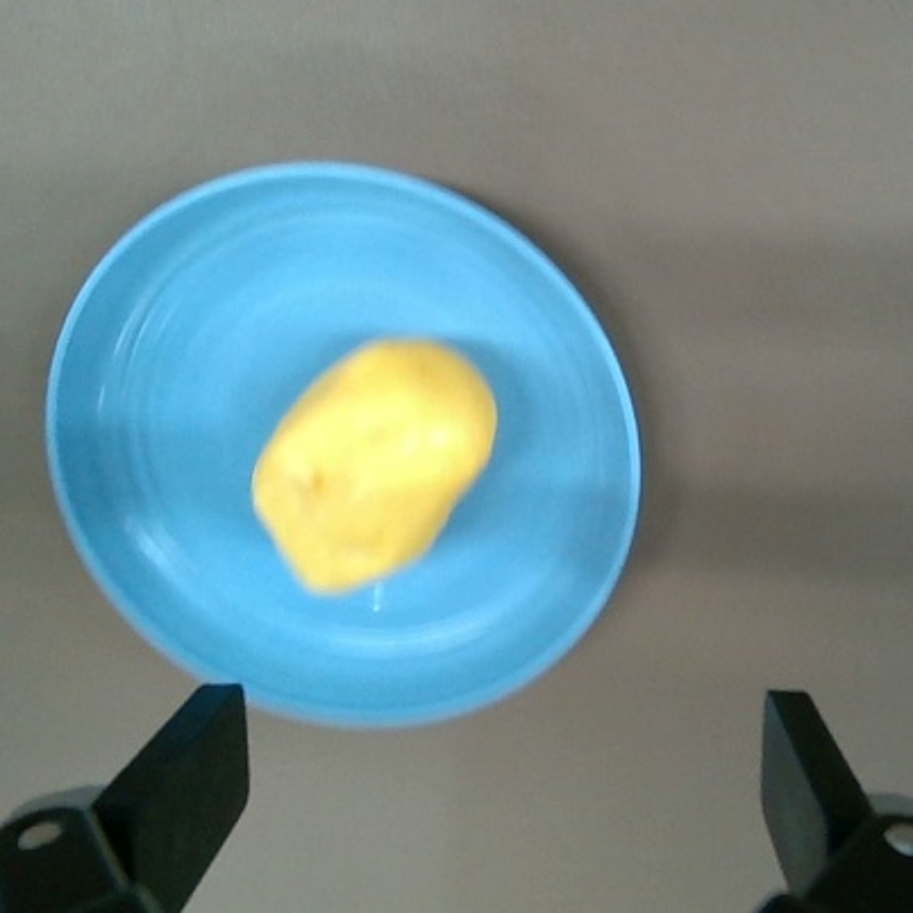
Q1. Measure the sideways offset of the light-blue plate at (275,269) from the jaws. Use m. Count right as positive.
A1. -0.086

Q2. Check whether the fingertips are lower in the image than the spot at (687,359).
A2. yes

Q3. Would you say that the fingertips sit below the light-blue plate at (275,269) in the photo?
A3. yes

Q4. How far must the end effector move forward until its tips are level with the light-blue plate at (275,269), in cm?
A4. 13.8

